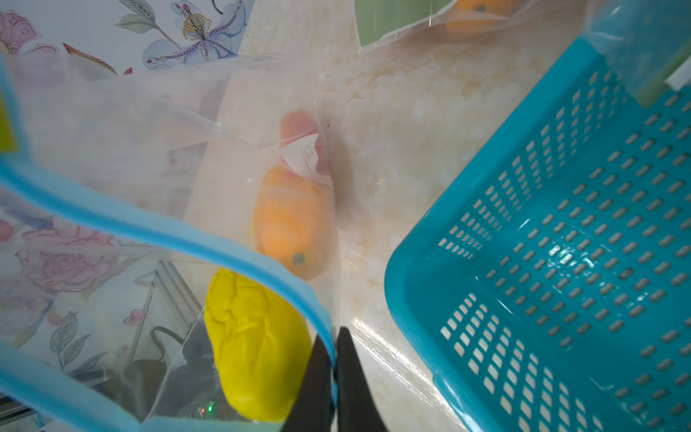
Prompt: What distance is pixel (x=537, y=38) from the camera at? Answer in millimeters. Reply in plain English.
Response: Looking through the camera, pixel (x=537, y=38) is about 213 millimeters away.

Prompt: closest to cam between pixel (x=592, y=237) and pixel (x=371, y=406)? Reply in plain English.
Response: Looking at pixel (x=592, y=237) and pixel (x=371, y=406), what sits nearer the lens is pixel (x=371, y=406).

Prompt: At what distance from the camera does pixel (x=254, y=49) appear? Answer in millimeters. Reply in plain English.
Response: From where the picture was taken, pixel (x=254, y=49) is about 457 millimeters away.

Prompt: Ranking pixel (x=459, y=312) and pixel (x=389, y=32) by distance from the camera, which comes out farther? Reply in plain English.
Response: Of pixel (x=459, y=312) and pixel (x=389, y=32), the more distant from the viewpoint is pixel (x=389, y=32).

